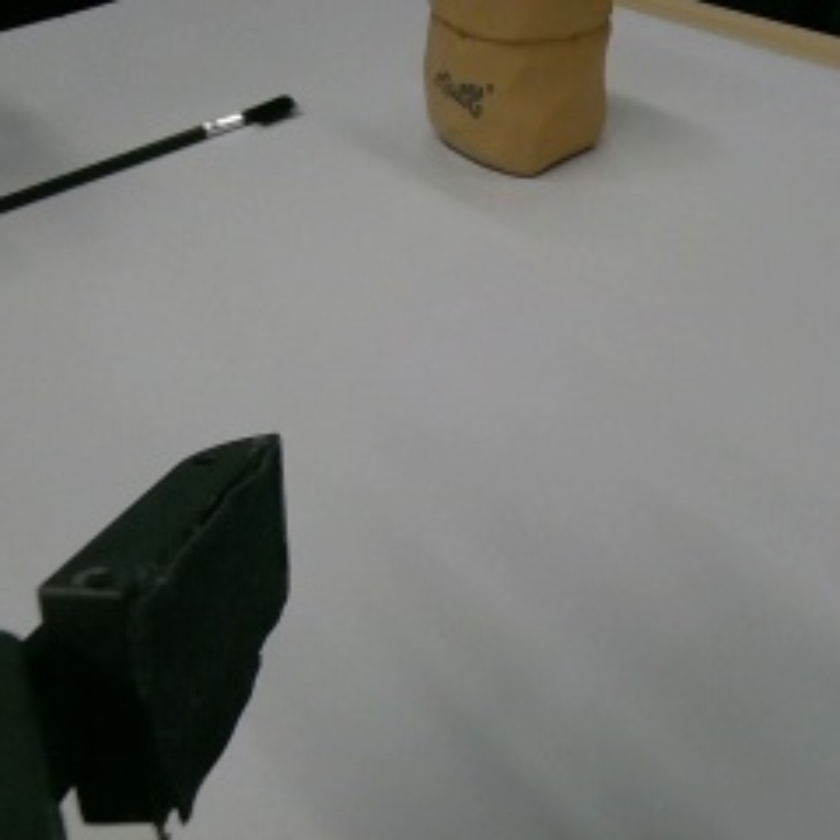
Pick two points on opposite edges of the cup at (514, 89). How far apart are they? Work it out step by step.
Real size ≈ 7.9 cm
Edge pixels: (425, 89), (603, 89)
Size in pixels = 603 - 425 = 178 px
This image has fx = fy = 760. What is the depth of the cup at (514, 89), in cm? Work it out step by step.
Distance = focal length × real size / size in pixels = 760 × 7.9 / 178 = 33.7 cm
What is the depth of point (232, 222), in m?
0.324
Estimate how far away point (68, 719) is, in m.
0.066
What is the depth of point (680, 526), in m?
0.206
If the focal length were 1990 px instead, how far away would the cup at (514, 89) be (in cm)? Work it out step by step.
Distance = focal length × real size / size in pixels = 1990 × 7.9 / 178 = 88.3 cm
